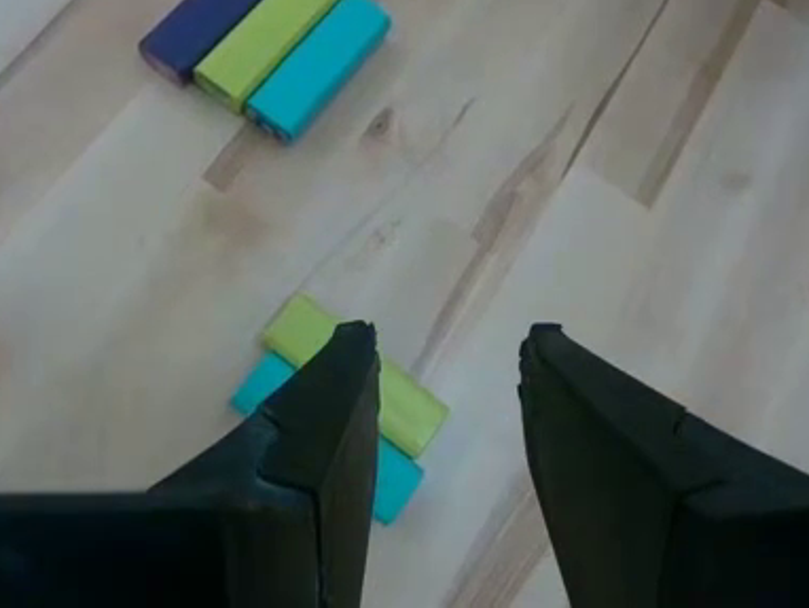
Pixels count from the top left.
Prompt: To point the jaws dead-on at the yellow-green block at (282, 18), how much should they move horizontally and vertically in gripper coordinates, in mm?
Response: To line the gripper up with the yellow-green block at (282, 18) in its own frame, it should move 58 mm left and 42 mm up.

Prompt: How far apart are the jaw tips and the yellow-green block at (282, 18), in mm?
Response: From the end effector fingertips to the yellow-green block at (282, 18) it is 230 mm.

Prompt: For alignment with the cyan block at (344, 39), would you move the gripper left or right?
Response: In this image, the cyan block at (344, 39) sits on the gripper's left.

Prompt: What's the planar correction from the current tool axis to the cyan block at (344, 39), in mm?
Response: In the gripper's frame, pointing the fingers straight at the cyan block at (344, 39) calls for a shift of 31 mm left and 33 mm up.

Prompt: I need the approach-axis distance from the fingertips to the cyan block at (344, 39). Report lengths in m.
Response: The forward distance from the fingertips along the gripper's pointing direction to the cyan block at (344, 39) is 0.217 m.

